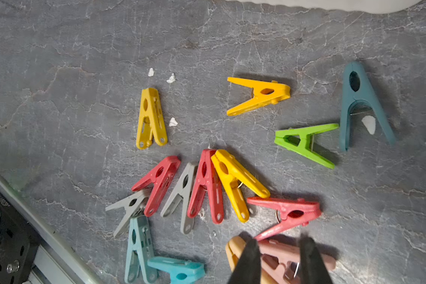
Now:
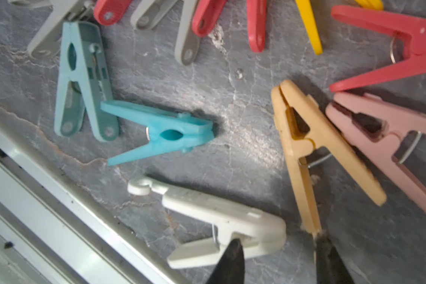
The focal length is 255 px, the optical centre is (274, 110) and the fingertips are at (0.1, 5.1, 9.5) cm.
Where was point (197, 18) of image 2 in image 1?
[189, 209]
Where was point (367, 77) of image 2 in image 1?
[269, 231]
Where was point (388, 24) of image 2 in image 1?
[269, 205]
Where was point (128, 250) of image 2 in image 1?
out of view
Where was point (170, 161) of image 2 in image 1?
out of view
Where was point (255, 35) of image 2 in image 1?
[215, 215]
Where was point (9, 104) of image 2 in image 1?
[101, 265]
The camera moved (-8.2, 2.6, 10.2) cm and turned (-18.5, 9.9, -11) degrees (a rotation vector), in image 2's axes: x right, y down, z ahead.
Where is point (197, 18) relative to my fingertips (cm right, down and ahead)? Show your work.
In image 1: (189, 209)
Lens distortion: small, but non-square pixels can throw off triangulation
Depth ≈ 10.4 cm
Right of the camera ≈ -3.1 cm
Down from the camera ≈ -3.5 cm
Offset = (right, down, depth) - fingertips = (-3.1, -3.5, 10.4) - (0.1, 5.1, 9.5) = (-3.2, -8.6, 0.9) cm
Is that point where the fingertips would close? no
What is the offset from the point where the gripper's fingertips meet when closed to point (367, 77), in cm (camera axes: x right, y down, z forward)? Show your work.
In image 1: (269, 231)
Lens distortion: small
With the camera's turn undone = (269, 231) rotated by (18.5, -9.9, 11) degrees = (213, 136)
Disparity in x = 213 - 367 = -154 px
Pixels from centre = 213 - 274 = -61 px
Depth = (focal length × move right - pixels from centre × move ahead) / disparity = (255 × (-8.2) - (-61) × 10.2) / (-154) = (-2091 - (-622.2)) / (-154) = -1468.8 / (-154) = 9.5 cm
Right of the camera = (x - centre x) × depth / focal length = (367 - 274) × 9.5 / 255 = 3.5 cm
Down from the camera = (y - centre y) × depth / focal length = (77 - 110) × 9.5 / 255 = -1.2 cm
Offset = (right, down, depth) - fingertips = (3.5, -1.2, 9.5) - (0.1, 5.1, 9.5) = (3.4, -6.3, 0.0) cm
Is that point where the fingertips would close? no
